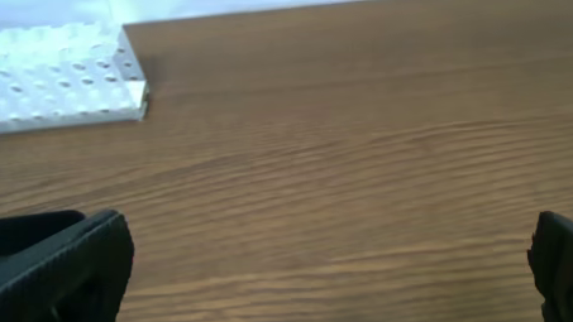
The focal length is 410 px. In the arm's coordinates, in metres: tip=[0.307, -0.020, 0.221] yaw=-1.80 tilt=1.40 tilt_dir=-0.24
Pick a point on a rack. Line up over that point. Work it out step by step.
Rack: pixel (34, 78)
Spot straight below the gripper: below the picture
Error right in the picture ≈ -0.300 m
Error up in the picture ≈ 0.236 m
Picture right, in the arm's axes = (cos(yaw), sin(yaw)) = (cos(-1.80), sin(-1.80)) = (-0.227, -0.974)
Picture up, in the arm's axes = (-sin(yaw), cos(yaw)) = (0.974, -0.227)
Move = error right * picture right + error up * picture up = -0.300 * (-0.227, -0.974) + 0.236 * (0.974, -0.227) = (0.298, 0.239) m
Goal = tip + move = (0.307, -0.020) + (0.298, 0.239) = (0.605, 0.219) m
Distance to move = sqrt(0.298^2 + 0.239^2) = 0.382 m
Already lined up (within 0.02 m)? 0.382 >= 0.02, so no
